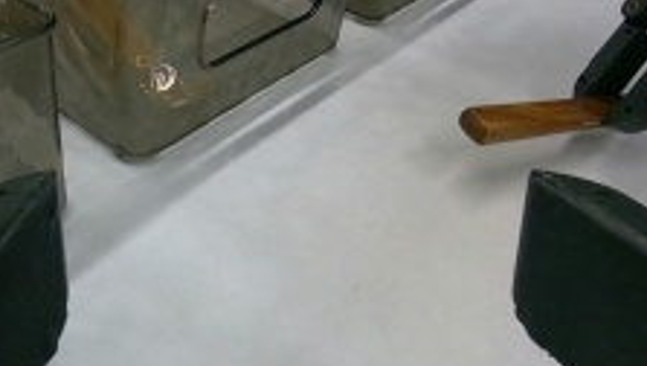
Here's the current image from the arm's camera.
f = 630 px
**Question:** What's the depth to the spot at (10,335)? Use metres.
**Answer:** It's 0.073 m away.

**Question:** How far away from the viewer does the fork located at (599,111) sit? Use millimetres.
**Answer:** Close to 292 mm.

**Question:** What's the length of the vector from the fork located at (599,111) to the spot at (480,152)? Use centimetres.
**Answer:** The distance is about 5.3 cm.

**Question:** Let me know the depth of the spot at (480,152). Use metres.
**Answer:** Around 0.294 m.

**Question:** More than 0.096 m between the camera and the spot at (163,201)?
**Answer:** yes

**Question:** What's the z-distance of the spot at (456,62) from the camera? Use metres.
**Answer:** Close to 0.355 m.

